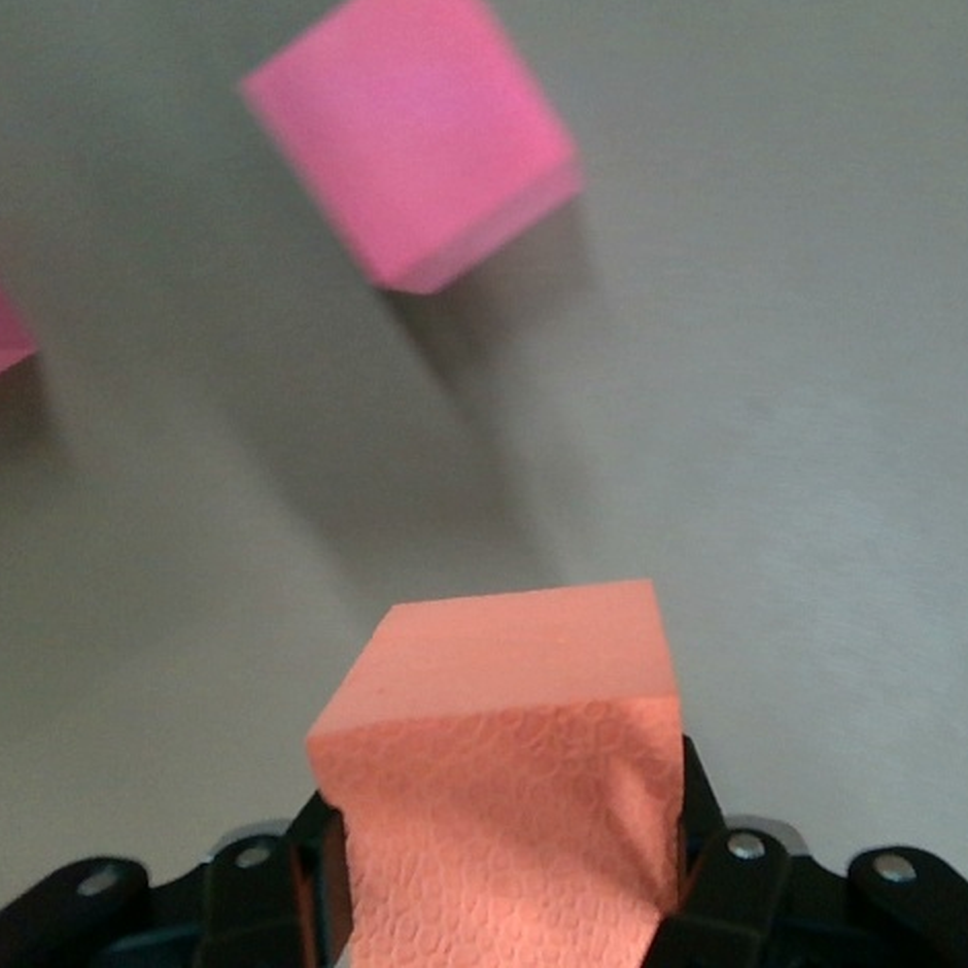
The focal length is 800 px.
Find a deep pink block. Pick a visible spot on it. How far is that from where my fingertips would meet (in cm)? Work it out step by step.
Where the fingertips would meet: pixel (522, 767), depth: about 16.4 cm
Deep pink block: pixel (402, 108), depth: about 19.3 cm
Forward = object depth - fingertip depth = 19.3 - 16.4 = 2.9 cm
Right of the fingertips: about -3.1 cm
Down from the fingertips: about -15.0 cm
Total distance = sqrt(forward^2 + right^2 + down^2) = sqrt(2.9^2 + (-3.1)^2 + (-15.0)^2) = 15.6 cm
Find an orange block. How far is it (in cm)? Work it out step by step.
Location: (495, 750)
Edge pixels: (332, 804), (680, 769)
Span in the image = sqrt((680 - 332)^2 + (804 - 769)^2) = 350 px
Actual span: about 5.6 cm
Depth = focal length * actual span / span in the image = 800 * 5.6 / 350 = 12.8 cm
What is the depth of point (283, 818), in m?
0.30
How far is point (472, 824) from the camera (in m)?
0.12
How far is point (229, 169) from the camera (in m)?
0.26
